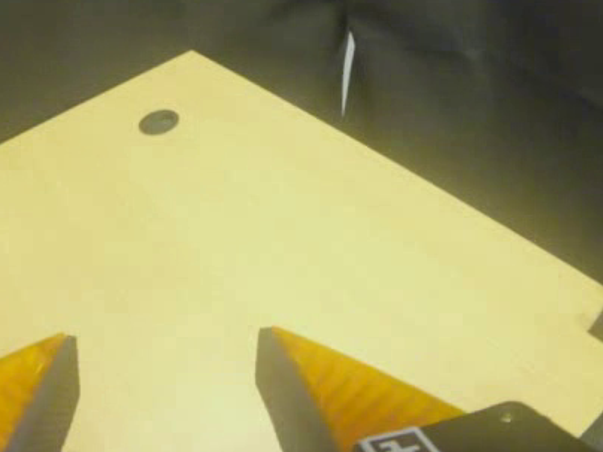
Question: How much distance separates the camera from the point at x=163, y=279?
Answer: 42.4 centimeters, roughly.

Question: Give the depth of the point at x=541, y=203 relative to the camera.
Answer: I'd estimate 71.7 centimeters.

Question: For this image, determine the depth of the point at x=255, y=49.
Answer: I'd estimate 73.8 centimeters.

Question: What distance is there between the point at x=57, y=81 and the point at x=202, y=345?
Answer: approx 48.9 centimeters

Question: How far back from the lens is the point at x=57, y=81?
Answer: That's 59.2 centimeters.

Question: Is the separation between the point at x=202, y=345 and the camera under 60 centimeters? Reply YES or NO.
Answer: YES.

